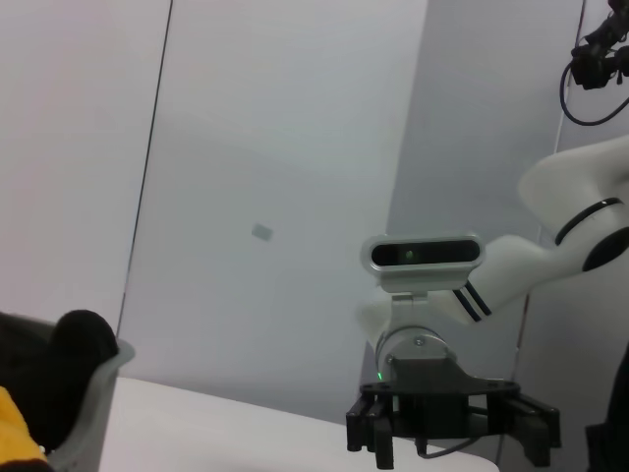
Give me the range from the camera to the point at (x=165, y=431). (in inches)
The point at (x=165, y=431) has a depth from the camera of 27.6 in.

Depth-wise, the point at (x=98, y=348) or the point at (x=130, y=34): which comes first?
Between the point at (x=98, y=348) and the point at (x=130, y=34), the one more in the foreground is the point at (x=98, y=348).

Less than 20 in between the lens and the point at (x=294, y=395)? Yes or no?
no

So how far away from us is the point at (x=247, y=237) in this picture? (in inches)
The point at (x=247, y=237) lies at roughly 34.8 in from the camera.

Depth to the point at (x=508, y=223), please. (in inches)
Seen from the camera, the point at (x=508, y=223) lies at a depth of 39.1 in.

Depth of the point at (x=221, y=387) from the viewer? (in inches)
The distance from the camera to the point at (x=221, y=387) is 35.2 in.

